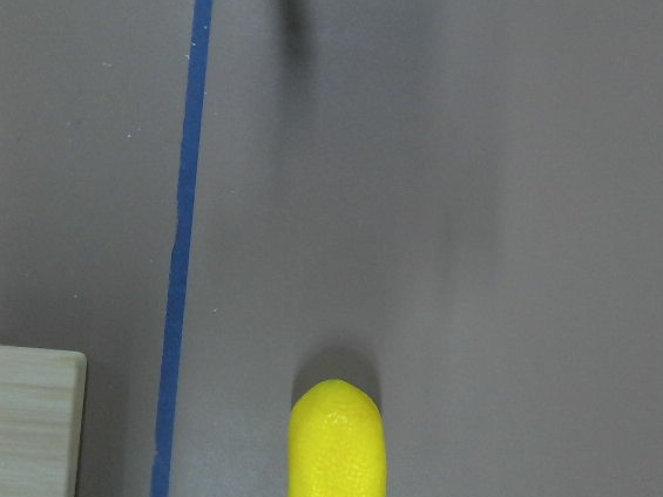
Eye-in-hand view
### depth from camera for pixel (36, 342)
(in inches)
12 inches

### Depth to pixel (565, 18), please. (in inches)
13 inches

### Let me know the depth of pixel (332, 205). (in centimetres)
31 centimetres

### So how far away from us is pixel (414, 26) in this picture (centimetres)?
32 centimetres

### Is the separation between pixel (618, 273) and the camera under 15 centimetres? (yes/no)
no

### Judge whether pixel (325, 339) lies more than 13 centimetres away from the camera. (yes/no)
yes

